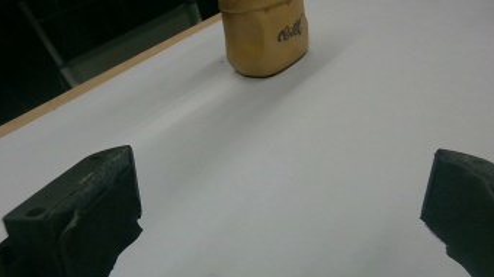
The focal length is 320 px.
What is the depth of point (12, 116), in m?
1.365
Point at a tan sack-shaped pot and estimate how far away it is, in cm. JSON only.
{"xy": [266, 23], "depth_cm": 26.7}
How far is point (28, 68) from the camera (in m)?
1.325
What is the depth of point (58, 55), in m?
1.375
